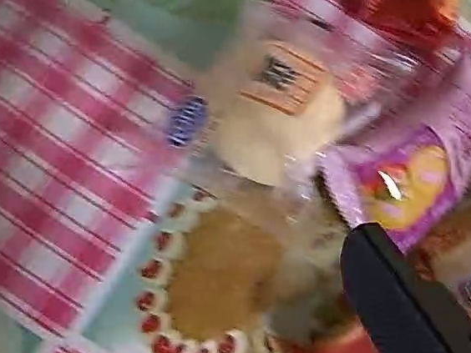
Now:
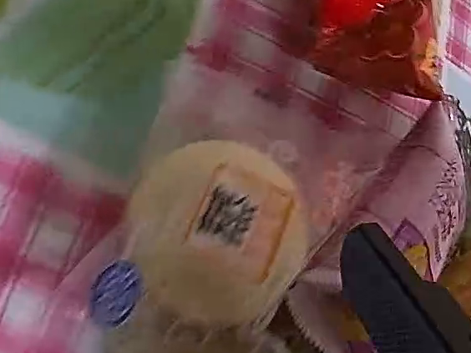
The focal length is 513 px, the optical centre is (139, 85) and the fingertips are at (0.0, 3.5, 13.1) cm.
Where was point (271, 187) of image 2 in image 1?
[310, 63]
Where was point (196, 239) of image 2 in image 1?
[251, 84]
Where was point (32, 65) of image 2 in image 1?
out of view
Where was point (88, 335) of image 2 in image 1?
[162, 185]
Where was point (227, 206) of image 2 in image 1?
[275, 66]
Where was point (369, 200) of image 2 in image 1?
[396, 107]
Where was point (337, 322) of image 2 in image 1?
[363, 192]
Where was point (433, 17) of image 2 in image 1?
out of view
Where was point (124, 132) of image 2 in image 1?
[211, 45]
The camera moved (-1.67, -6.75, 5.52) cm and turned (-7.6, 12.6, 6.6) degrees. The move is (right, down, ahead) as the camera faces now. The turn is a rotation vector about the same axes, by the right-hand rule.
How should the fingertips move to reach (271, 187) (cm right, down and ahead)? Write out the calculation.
Match in image 1: (310, 63)
Lens distortion: small
Without the rotation = (310, 63) rotated by (7.6, -12.6, -6.6) degrees = (186, -16)
Parallax in y = -16 - 187 = -203 px
Pixels from centre = -16 - 85 = -101 px
Depth = (focal length · move down - pixels from centre · move ahead) / parallax = (513 · (-6.75) - (-101) · 5.52) / (-203) = (-3462.75 - (-557.52)) / (-203) = -2905.23 / (-203) = 14.3 cm
Right of the camera = (x - centre x) · depth / focal length = (271 - 139) · 14.3 / 513 = 3.7 cm
Down from the camera = (y - centre y) · depth / focal length = (187 - 85) · 14.3 / 513 = 2.8 cm
From the fingertips = (right, down, depth) - fingertips = (3.7, 2.8, 14.3) - (0.0, 3.5, 13.1) = (3.7, -0.7, 1.2) cm
Would the fingertips close on that exact spot? maybe
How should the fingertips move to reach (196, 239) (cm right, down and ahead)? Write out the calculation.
Match in image 1: (251, 84)
Lens distortion: small
Without the rotation = (251, 84) rotated by (7.6, -12.6, -6.6) degrees = (132, 10)
Parallax in y = 10 - 239 = -229 px
Pixels from centre = 10 - 85 = -75 px
Depth = (focal length · move down - pixels from centre · move ahead) / parallax = (513 · (-6.75) - (-75) · 5.52) / (-229) = (-3462.75 - (-414)) / (-229) = -3048.75 / (-229) = 13.3 cm
Right of the camera = (x - centre x) · depth / focal length = (196 - 139) · 13.3 / 513 = 1.5 cm
Down from the camera = (y - centre y) · depth / focal length = (239 - 85) · 13.3 / 513 = 4.0 cm
From the fingertips = (right, down, depth) - fingertips = (1.5, 4.0, 13.3) - (0.0, 3.5, 13.1) = (1.5, 0.5, 0.2) cm
Would the fingertips close on that exact spot? yes
